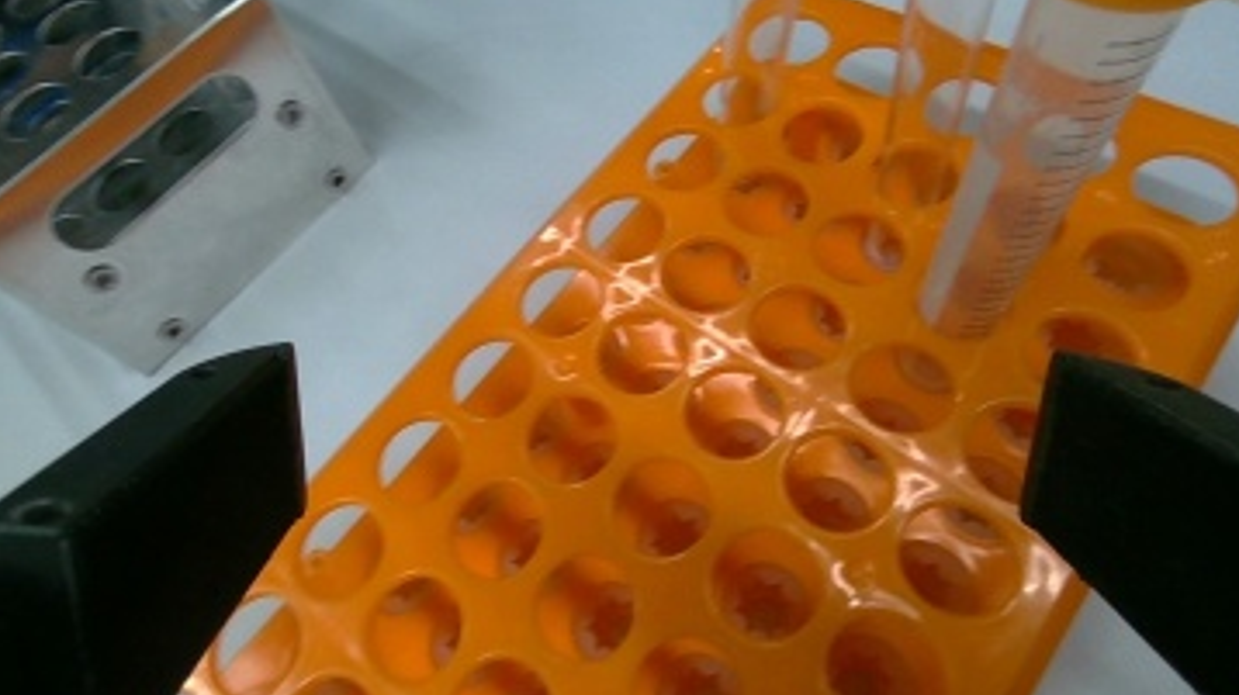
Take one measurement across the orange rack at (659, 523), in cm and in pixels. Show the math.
Physical span ≈ 12.2 cm
Edge pixels: (482, 296), (1067, 619)
Apparent span = √((1067 - 482)² + (619 - 296)²) = 668 px
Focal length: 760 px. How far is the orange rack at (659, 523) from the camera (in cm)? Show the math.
Depth = focal length × physical span / apparent span = 760 × 12.2 / 668 = 13.9 cm
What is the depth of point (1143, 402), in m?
0.073
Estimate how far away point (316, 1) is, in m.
0.316
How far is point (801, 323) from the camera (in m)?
0.152
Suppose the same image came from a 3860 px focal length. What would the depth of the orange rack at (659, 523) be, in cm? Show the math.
Depth = focal length × physical span / apparent span = 3860 × 12.2 / 668 = 70.5 cm
